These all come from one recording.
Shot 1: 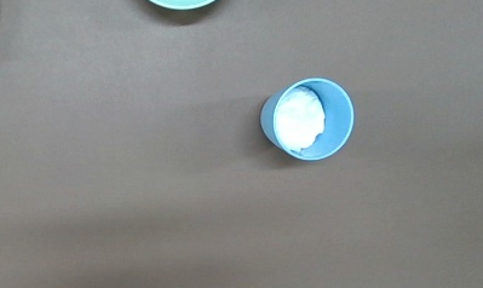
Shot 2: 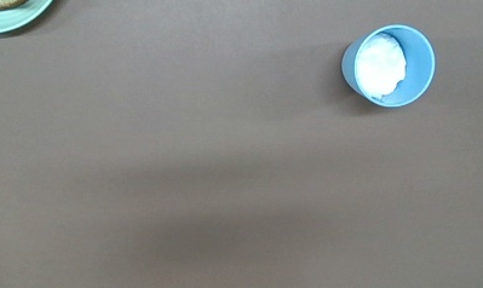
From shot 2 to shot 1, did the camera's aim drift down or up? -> Up
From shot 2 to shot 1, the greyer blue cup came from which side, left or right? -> Right
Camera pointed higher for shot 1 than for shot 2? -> Yes
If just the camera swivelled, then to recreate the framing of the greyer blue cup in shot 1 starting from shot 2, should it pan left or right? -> Right
